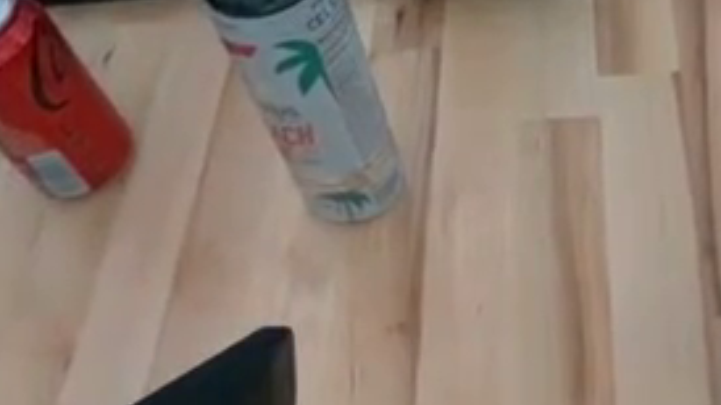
- point (717, 382) camera distance (cm): 37
- estimated depth of point (243, 285) (cm): 46
- point (338, 382) depth estimate (cm): 42
- farther target (point (590, 393), point (624, 19)): point (624, 19)
- point (135, 253) range from camera (cm): 49
- distance from point (590, 393) to point (559, 266) (cm): 7
- range to point (559, 266) (cm): 42
